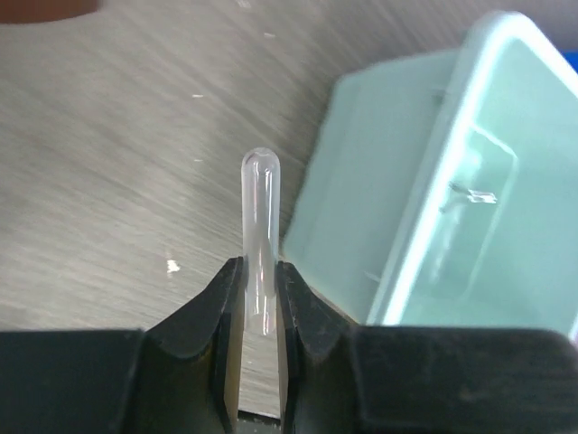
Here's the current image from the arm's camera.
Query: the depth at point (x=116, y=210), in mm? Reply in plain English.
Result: It's roughly 259mm from the lens.
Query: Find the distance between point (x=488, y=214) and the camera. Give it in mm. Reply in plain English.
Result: Somewhere near 457mm.
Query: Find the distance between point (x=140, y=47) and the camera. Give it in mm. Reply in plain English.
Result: Looks like 242mm.
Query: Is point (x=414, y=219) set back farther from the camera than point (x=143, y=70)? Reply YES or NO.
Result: NO.
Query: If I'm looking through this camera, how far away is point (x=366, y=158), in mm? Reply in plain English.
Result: 271mm from the camera.
